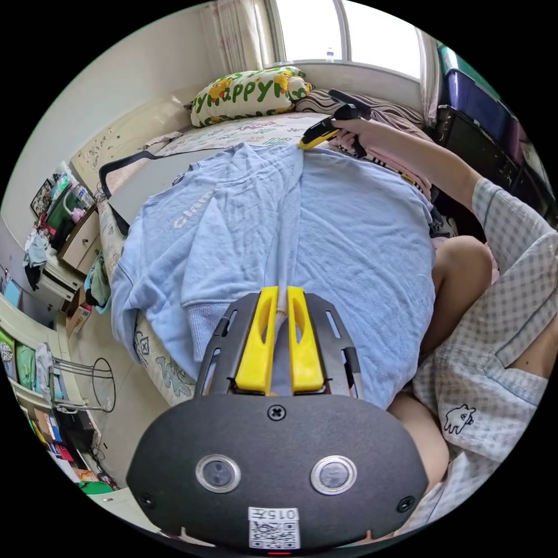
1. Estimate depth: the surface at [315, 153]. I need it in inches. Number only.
16.3
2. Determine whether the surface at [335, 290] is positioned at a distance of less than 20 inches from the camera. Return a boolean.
true
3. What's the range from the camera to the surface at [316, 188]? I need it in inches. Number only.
12.7
